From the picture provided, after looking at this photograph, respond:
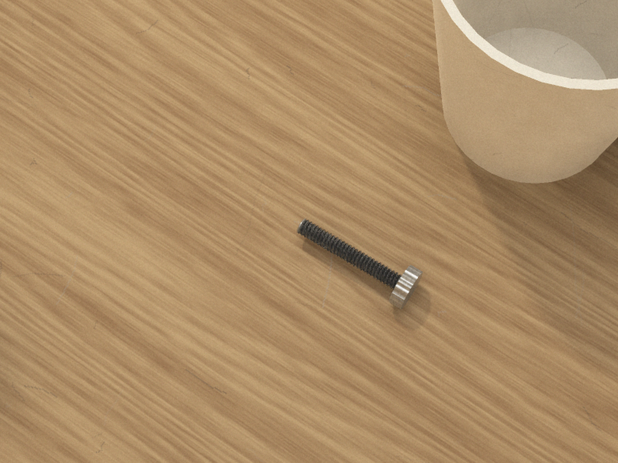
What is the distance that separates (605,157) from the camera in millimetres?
449

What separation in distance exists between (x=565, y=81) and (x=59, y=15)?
204 mm

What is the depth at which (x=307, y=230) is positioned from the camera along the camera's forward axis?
0.430 meters

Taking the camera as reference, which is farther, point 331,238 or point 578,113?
point 331,238

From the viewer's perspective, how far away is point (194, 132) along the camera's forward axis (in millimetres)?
453

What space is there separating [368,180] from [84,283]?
4.08 inches

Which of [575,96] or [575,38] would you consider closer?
[575,96]

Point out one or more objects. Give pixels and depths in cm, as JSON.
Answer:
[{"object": "bolt", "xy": [365, 263], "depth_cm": 42.6}]

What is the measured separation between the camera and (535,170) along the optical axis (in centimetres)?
43.1

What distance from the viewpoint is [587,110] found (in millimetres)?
368

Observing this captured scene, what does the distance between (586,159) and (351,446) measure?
123mm

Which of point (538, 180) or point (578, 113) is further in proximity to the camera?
point (538, 180)

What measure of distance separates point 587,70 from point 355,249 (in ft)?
0.356

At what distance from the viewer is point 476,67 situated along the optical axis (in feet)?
1.212

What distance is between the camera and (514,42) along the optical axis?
461mm

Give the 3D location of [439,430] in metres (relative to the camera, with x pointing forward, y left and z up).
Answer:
(0.416, -0.042, -0.064)

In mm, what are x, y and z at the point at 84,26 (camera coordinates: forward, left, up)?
(468, 82, 75)

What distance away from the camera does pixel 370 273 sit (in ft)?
1.400
